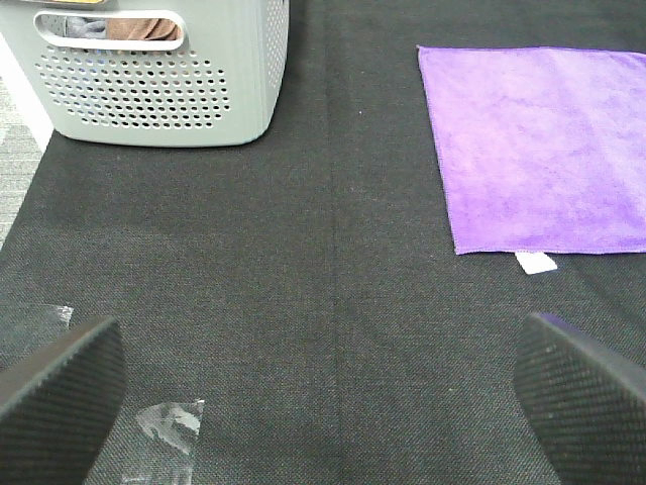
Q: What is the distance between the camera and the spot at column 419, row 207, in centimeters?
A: approximately 37.9 centimeters
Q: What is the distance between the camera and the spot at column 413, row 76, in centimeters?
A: approximately 48.4 centimeters
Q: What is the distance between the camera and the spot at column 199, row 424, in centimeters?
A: approximately 27.6 centimeters
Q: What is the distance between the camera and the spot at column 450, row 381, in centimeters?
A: approximately 29.4 centimeters
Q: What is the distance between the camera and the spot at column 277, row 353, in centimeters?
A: approximately 30.3 centimeters
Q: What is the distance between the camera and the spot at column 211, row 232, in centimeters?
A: approximately 36.0 centimeters
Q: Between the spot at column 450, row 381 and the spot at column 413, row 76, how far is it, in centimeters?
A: approximately 30.2 centimeters
